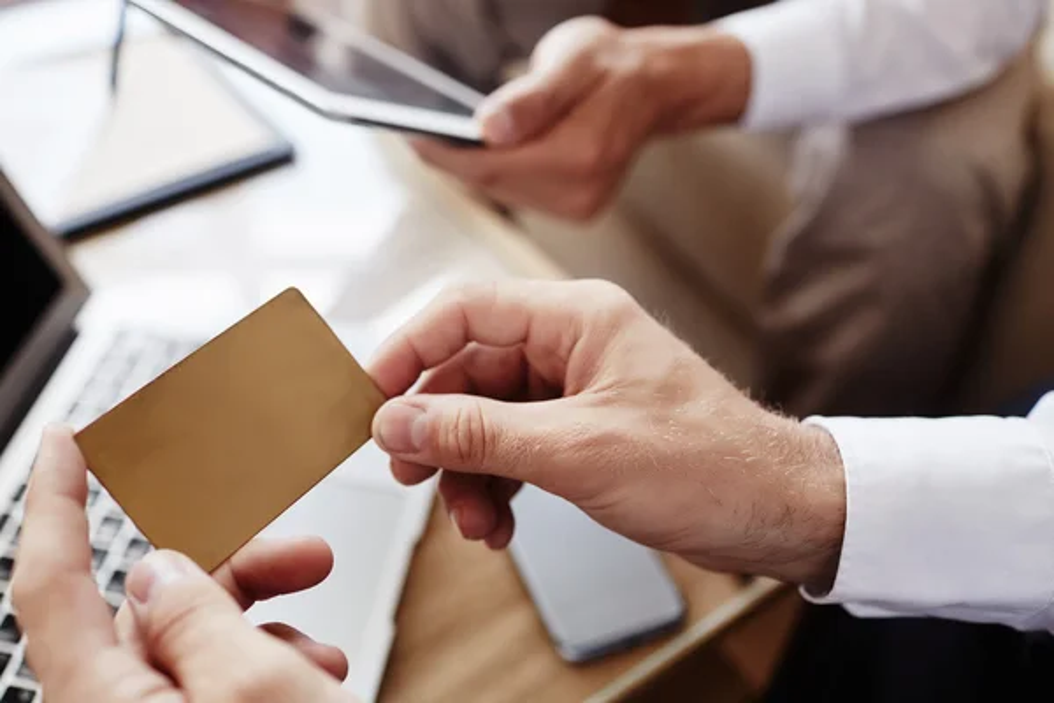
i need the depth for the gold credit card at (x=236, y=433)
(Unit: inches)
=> Its depth is about 15.7 inches.
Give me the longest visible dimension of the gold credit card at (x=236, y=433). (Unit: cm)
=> I'd guess 8.5 centimetres.
